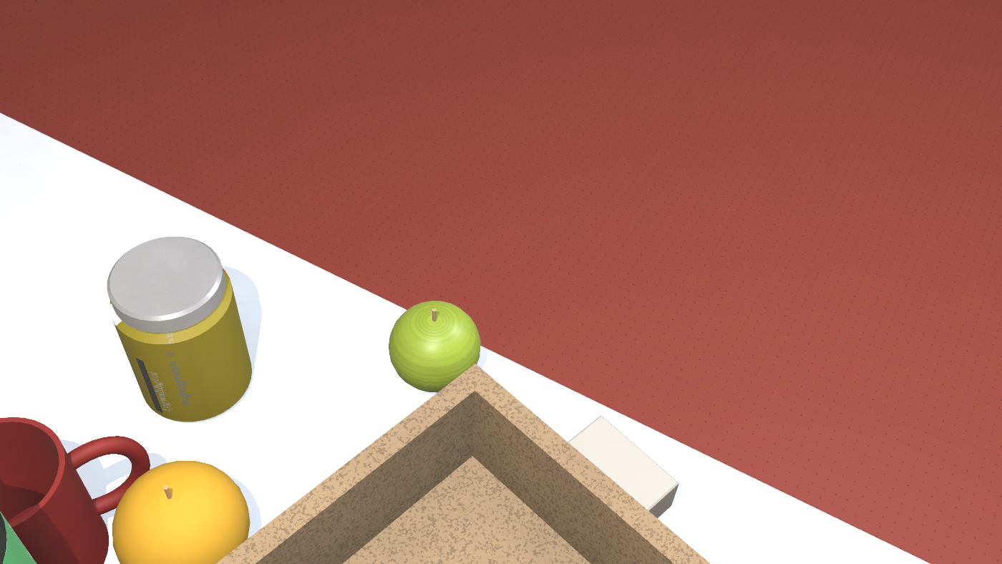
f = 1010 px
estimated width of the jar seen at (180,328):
6.8 cm
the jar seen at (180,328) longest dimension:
11.9 cm
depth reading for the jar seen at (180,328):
57.8 cm
